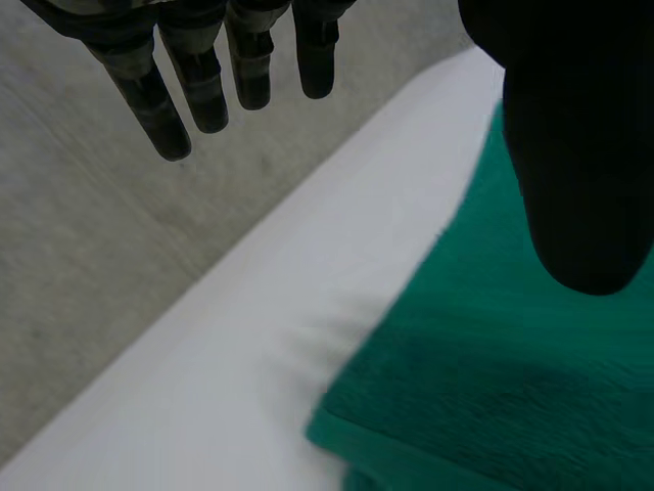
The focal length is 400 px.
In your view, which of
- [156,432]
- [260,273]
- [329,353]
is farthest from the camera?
[260,273]

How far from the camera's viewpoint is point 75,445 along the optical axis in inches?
16.40

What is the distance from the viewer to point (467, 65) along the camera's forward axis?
668 millimetres

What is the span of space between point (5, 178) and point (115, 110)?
167 millimetres

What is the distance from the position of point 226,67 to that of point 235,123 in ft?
0.299

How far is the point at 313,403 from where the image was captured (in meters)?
0.240

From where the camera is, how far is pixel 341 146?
2.567 ft

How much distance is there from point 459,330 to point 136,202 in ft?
1.752

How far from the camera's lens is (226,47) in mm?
660

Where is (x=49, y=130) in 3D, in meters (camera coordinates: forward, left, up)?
(0.537, 0.376, 0.160)

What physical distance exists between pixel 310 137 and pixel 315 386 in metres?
0.581

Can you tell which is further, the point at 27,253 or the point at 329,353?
the point at 27,253

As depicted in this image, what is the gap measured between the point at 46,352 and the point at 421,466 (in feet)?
1.849

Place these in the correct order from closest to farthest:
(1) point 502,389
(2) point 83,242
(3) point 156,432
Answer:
(1) point 502,389 < (3) point 156,432 < (2) point 83,242

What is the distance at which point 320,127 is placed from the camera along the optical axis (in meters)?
0.764

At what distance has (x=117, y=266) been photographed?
0.584 m

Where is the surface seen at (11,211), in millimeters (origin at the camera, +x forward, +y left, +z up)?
(517, 411, 49)

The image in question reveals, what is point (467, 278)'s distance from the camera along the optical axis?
24.3cm

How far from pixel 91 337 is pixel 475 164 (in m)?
0.552

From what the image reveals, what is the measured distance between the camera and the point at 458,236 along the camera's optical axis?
284 millimetres

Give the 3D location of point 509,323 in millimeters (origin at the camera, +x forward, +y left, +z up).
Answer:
(199, -90, -37)

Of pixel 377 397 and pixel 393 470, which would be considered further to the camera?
pixel 377 397

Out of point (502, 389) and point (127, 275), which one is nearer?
point (502, 389)
